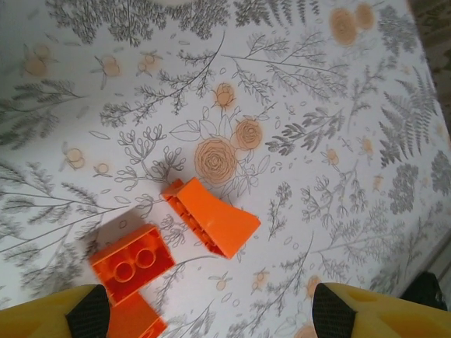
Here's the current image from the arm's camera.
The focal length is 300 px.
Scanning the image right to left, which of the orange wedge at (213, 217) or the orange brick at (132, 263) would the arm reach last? The orange brick
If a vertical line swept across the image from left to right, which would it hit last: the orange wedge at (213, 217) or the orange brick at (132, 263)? The orange wedge
